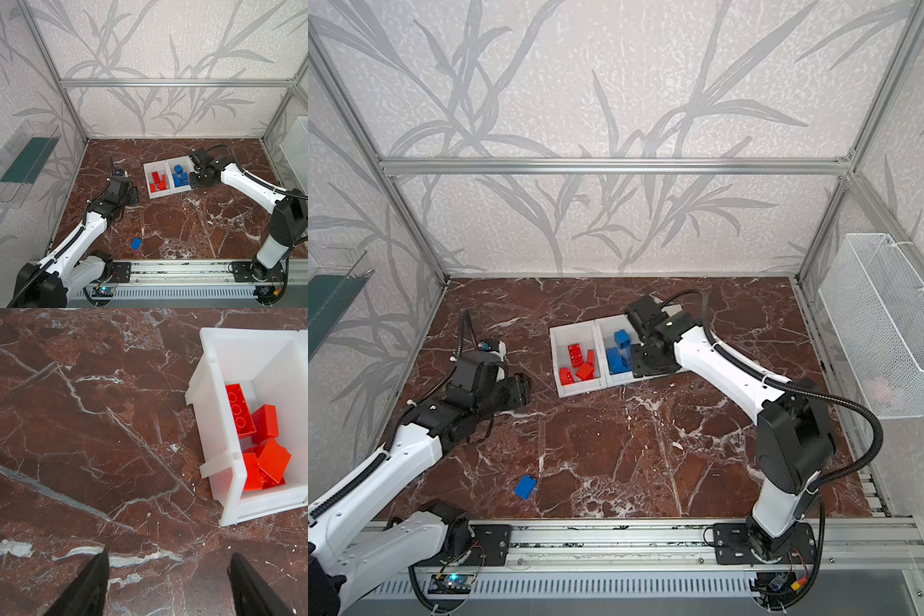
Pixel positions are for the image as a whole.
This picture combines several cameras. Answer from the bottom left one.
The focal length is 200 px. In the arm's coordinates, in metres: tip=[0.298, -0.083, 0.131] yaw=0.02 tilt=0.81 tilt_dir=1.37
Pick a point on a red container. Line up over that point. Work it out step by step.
Red container: pixel (212, 366)
Going straight down, the gripper lands at: (141, 541)
Offset right in the picture ≈ 0.054 m
Offset up in the picture ≈ 0.149 m
Picture right, in the arm's axes = (cos(yaw), sin(yaw)) = (cos(0.02), sin(0.02)) = (1.000, 0.020)
Picture up, in the arm's axes = (-sin(yaw), cos(yaw)) = (-0.020, 1.000)
Move = offset right × picture right + offset up × picture up = 0.054 × (1.000, 0.020) + 0.149 × (-0.020, 1.000) = (0.051, 0.150) m
New position = tip + move = (0.298, -0.083) + (0.051, 0.150) = (0.349, 0.067) m
Distance to move = √(0.051² + 0.150²) = 0.158 m
Lined up before the move (within 0.02 m)? 0.158 ≥ 0.02, so no
